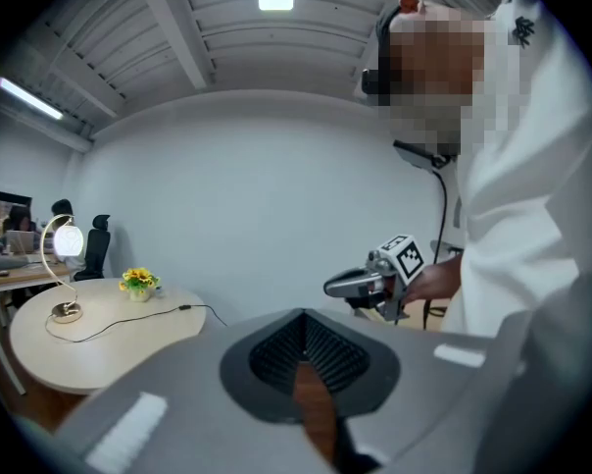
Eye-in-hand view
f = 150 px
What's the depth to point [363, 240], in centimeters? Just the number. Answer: 131.3
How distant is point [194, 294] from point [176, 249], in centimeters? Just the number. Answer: 63.3
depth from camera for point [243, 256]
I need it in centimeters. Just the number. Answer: 119.7
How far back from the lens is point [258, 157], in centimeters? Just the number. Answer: 120.2
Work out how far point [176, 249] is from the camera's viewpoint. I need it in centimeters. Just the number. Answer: 112.4
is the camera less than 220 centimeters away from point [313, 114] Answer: Yep.
